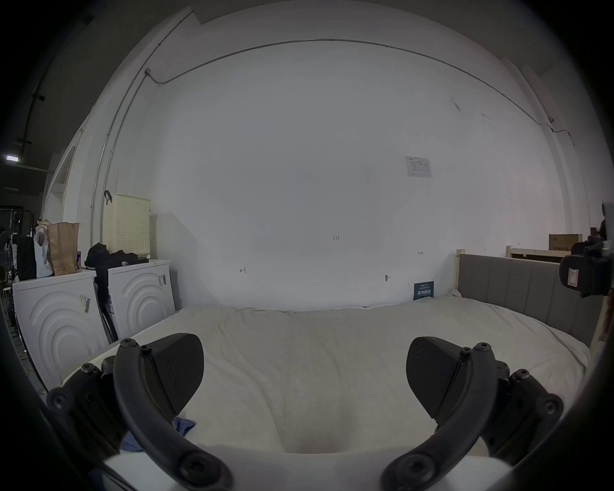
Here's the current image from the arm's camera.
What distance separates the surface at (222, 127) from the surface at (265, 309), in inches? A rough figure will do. 57
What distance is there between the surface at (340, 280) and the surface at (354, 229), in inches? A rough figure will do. 13
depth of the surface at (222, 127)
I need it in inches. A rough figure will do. 46
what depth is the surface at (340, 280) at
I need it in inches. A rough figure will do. 45
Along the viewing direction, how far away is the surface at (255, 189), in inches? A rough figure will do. 46
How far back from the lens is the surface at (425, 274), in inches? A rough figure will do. 44
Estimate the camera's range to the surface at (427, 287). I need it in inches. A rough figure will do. 44
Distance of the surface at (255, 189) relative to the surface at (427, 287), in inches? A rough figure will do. 55
